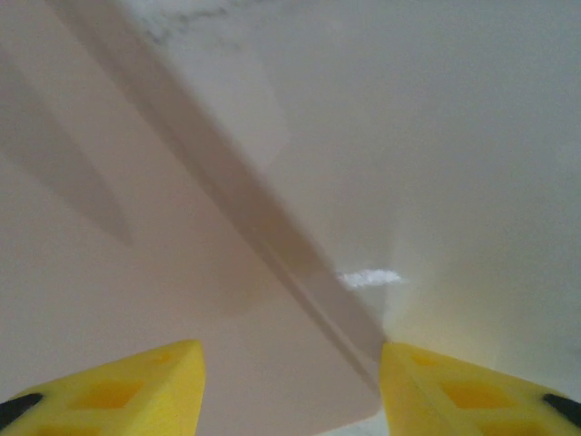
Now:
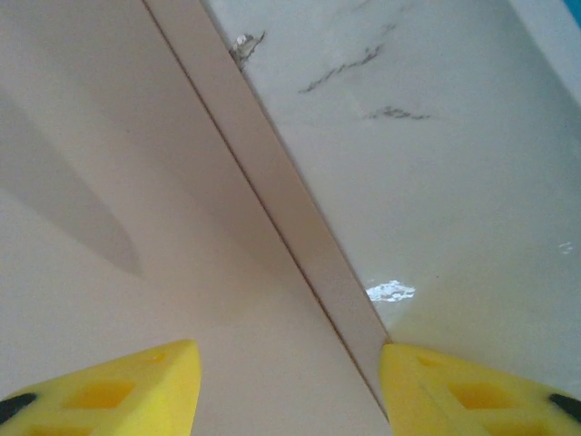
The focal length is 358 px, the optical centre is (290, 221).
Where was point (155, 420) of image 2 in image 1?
moved
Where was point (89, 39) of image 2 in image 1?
out of view
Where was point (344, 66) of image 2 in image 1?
out of view
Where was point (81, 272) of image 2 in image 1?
[141, 201]
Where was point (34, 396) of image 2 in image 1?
on the gripper
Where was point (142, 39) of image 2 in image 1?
out of view
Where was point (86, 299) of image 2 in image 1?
[141, 236]
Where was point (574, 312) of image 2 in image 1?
out of view
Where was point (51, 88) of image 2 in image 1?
out of view
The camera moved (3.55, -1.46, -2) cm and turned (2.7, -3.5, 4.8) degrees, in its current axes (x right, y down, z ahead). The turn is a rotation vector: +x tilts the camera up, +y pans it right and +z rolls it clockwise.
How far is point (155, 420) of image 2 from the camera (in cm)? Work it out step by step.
In image 1: it moved, so can't triangulate
Depth ≈ 6.6 cm
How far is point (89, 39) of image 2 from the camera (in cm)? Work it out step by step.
In image 1: out of view, so can't triangulate
Depth ≈ 8.1 cm
